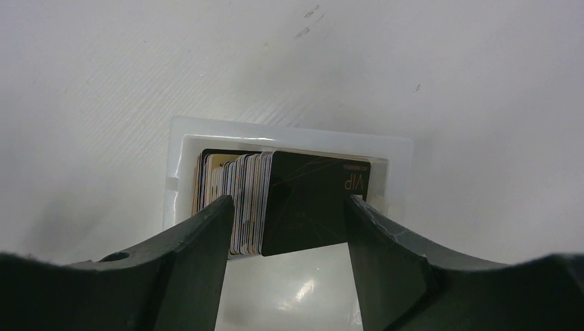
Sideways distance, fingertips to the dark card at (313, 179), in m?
Something like 0.013 meters to the right.
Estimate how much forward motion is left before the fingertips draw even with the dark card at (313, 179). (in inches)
Around 0.3 inches to go.
